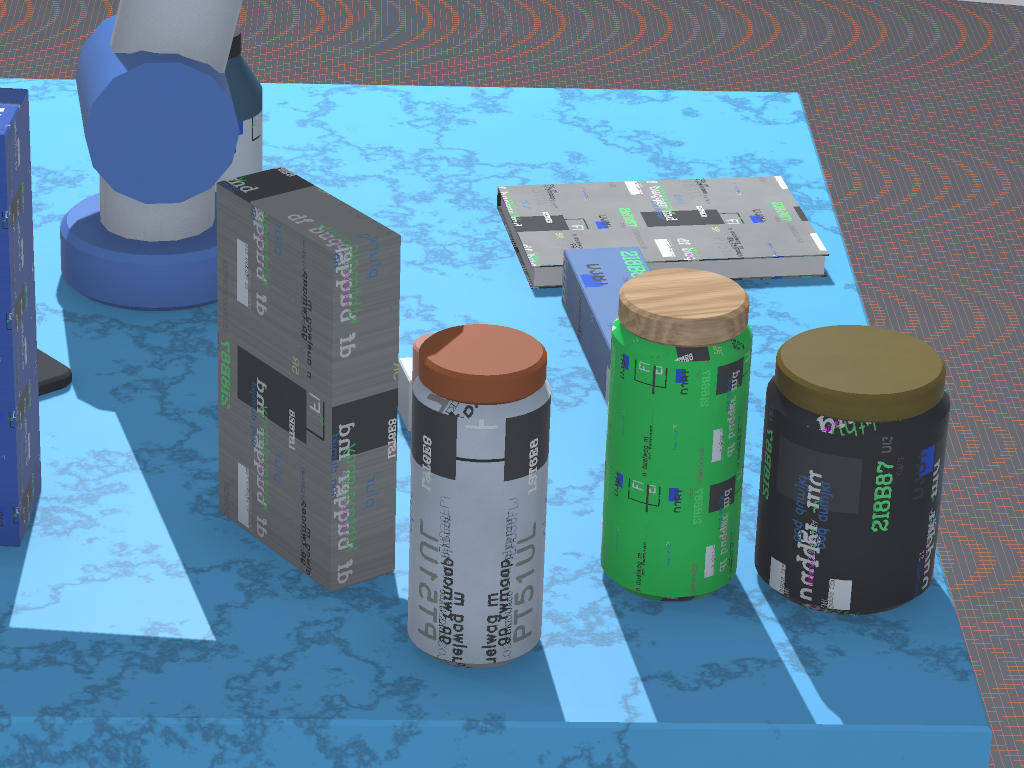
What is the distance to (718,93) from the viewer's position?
2.274 metres

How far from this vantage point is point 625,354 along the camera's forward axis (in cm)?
159.8

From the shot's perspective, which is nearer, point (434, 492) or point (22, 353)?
point (434, 492)

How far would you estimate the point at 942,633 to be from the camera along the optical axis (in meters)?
1.628

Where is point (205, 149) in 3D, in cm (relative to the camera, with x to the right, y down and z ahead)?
(-17.3, -13.2, 190.0)

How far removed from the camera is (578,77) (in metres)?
4.464

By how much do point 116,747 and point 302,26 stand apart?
3138 millimetres

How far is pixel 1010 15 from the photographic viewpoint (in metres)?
4.739

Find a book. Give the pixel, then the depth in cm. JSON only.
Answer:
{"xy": [665, 226], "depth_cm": 202.9}

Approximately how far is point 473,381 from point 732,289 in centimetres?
16.1

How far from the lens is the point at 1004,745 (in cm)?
299.3

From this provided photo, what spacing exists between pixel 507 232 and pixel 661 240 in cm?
10.0

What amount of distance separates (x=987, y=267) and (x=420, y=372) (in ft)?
8.146

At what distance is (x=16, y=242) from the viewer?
162.3 cm

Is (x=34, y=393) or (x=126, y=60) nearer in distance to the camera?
(x=34, y=393)

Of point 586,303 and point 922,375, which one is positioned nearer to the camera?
point 922,375

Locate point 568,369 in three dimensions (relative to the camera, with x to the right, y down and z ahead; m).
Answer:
(0.031, -0.008, 1.879)

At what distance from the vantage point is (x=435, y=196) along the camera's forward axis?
2097mm
